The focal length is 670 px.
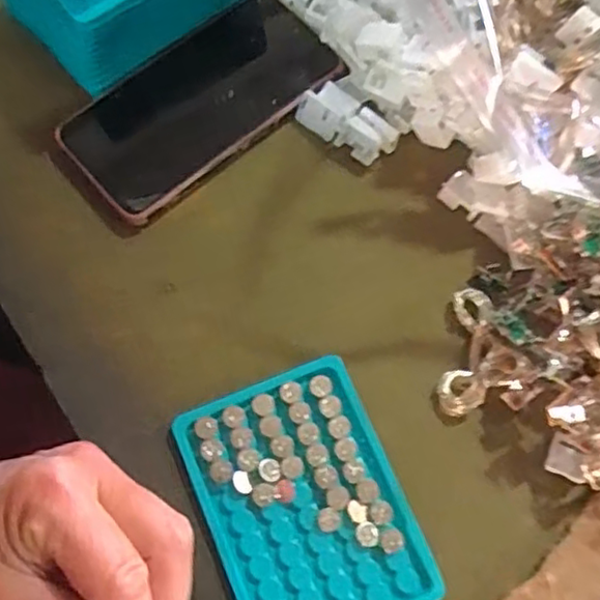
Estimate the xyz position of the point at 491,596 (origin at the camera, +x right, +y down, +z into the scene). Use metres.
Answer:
(0.094, 0.146, 0.335)

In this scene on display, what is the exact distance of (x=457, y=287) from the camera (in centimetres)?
38.5

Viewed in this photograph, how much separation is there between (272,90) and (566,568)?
0.34 metres

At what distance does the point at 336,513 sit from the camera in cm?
33.3

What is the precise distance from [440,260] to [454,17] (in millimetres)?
130

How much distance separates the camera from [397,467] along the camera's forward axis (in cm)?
35.6

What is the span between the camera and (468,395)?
355 millimetres

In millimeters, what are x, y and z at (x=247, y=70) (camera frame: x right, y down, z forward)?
(-34, -147, 434)

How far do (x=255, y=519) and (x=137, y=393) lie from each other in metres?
0.09

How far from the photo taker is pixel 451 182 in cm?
39.7

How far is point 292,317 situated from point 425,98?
0.474ft

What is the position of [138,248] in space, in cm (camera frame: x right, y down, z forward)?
(-9.1, -2.9, 37.6)

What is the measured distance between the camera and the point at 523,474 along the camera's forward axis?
0.36 metres

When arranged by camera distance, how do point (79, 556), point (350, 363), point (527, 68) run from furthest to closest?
point (350, 363) > point (527, 68) > point (79, 556)

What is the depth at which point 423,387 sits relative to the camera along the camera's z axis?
1.205 ft

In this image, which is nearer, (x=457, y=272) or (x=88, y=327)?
(x=88, y=327)

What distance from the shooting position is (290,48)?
43.6 cm

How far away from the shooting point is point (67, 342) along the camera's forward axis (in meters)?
0.35

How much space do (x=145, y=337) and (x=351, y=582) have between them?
16.3 centimetres

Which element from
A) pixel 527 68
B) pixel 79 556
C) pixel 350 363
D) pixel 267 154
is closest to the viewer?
pixel 79 556

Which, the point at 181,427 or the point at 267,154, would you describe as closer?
the point at 181,427

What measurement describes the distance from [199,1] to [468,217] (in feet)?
0.65

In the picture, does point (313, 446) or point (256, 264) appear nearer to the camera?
point (313, 446)
